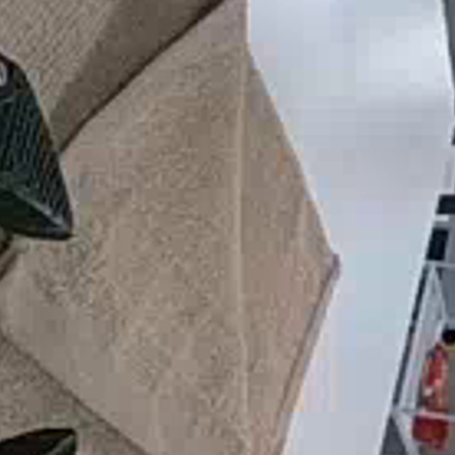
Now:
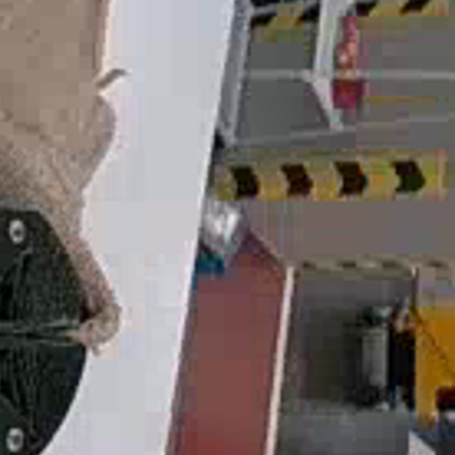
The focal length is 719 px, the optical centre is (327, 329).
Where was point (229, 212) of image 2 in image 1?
out of view
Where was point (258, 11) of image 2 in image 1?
hidden
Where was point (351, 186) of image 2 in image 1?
out of view
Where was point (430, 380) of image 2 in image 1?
out of view
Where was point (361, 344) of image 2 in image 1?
out of view
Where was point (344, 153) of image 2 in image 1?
out of view
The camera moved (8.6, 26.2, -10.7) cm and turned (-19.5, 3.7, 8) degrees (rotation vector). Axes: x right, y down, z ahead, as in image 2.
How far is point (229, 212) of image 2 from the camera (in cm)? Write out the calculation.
In image 1: out of view, so can't triangulate
Depth ≈ 231.3 cm
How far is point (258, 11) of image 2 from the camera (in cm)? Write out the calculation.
In image 1: hidden, so can't triangulate
Depth ≈ 258.8 cm
